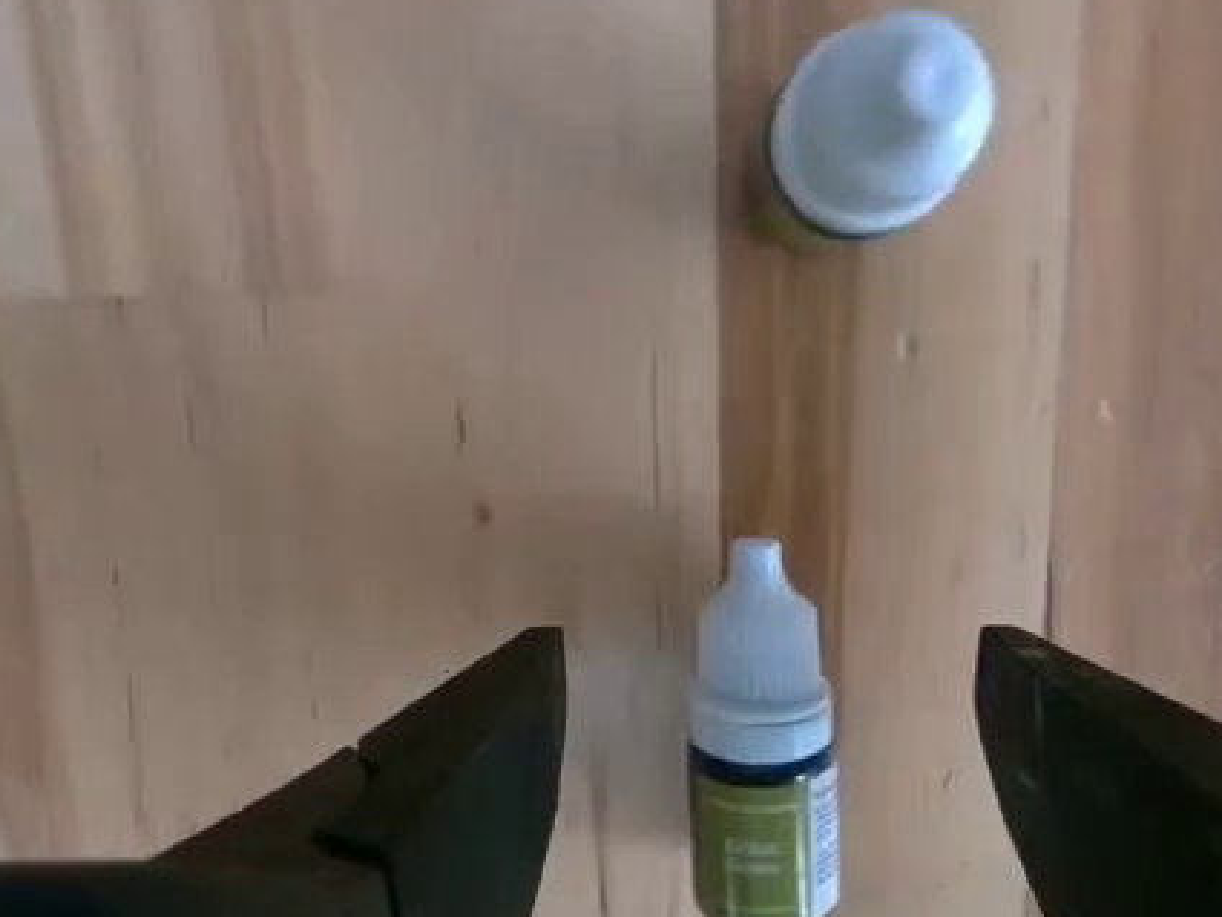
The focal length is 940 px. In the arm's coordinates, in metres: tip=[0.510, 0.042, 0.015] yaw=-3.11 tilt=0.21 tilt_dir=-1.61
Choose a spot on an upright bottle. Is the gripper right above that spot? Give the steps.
Upright bottle: pixel (881, 122)
Where the gripper would land: (783, 657)
Offset right in the image ≈ 0.004 m
Offset up in the image ≈ 0.053 m
Image right, in the arm's axes = (cos(yaw), sin(yaw)) = (cos(-3.11), sin(-3.11)) = (-1.000, -0.032)
Image up, in the arm's axes = (-sin(yaw), cos(yaw)) = (0.032, -1.000)
Move = offset right × image right + offset up × image up = 0.004 × (-1.000, -0.032) + 0.053 × (0.032, -1.000) = (-0.002, -0.053) m
New position = tip + move = (0.510, 0.042) + (-0.002, -0.053) = (0.508, -0.011) m
Distance to move = √((-0.002)² + (-0.053)²) = 0.053 m
Lined up (within 0.02 m)? 0.053 ≥ 0.02, so no
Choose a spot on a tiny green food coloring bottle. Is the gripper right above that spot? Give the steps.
Tiny green food coloring bottle: pixel (757, 817)
Where the gripper would land: (783, 657)
Offset right in the image ≈ -0.003 m
Offset up in the image ≈ -0.020 m
Image right, in the arm's axes = (cos(yaw), sin(yaw)) = (cos(-3.11), sin(-3.11)) = (-1.000, -0.032)
Image up, in the arm's axes = (-sin(yaw), cos(yaw)) = (0.032, -1.000)
Move = offset right × image right + offset up × image up = -0.003 × (-1.000, -0.032) + (-0.020) × (0.032, -1.000) = (0.002, 0.020) m
New position = tip + move = (0.510, 0.042) + (0.002, 0.020) = (0.512, 0.062) m
Distance to move = √(0.002² + 0.020²) = 0.02010 m
Lined up (within 0.02 m)? 0.02010 ≥ 0.02, so no
